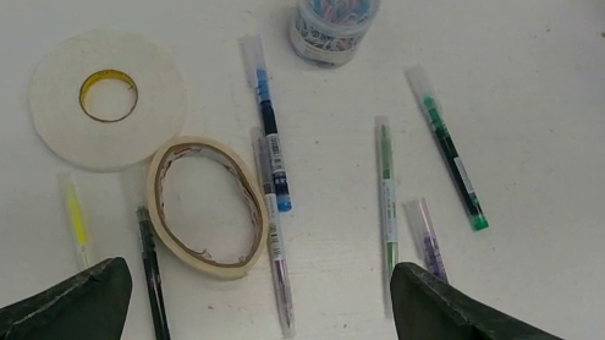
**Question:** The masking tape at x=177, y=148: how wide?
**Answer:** 7.5 cm

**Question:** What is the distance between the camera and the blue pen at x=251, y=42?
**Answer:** 37.8 cm

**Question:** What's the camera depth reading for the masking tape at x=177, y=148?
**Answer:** 33.9 cm

